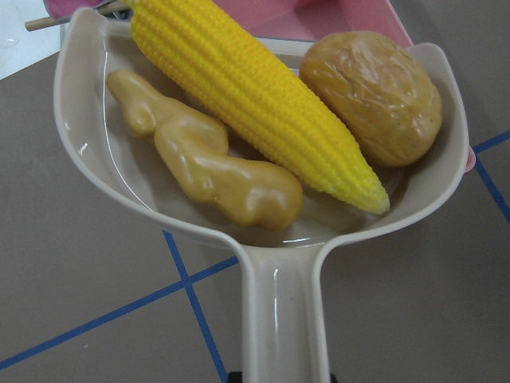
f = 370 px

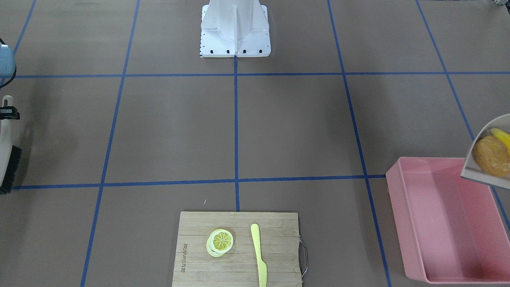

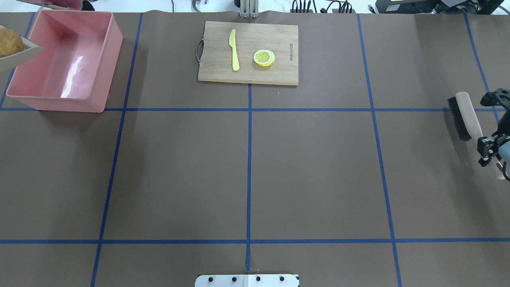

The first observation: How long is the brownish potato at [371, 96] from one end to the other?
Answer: ~7.8 centimetres
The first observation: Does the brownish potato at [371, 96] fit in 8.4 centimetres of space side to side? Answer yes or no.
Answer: yes
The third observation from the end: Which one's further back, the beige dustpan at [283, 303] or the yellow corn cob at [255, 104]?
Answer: the yellow corn cob
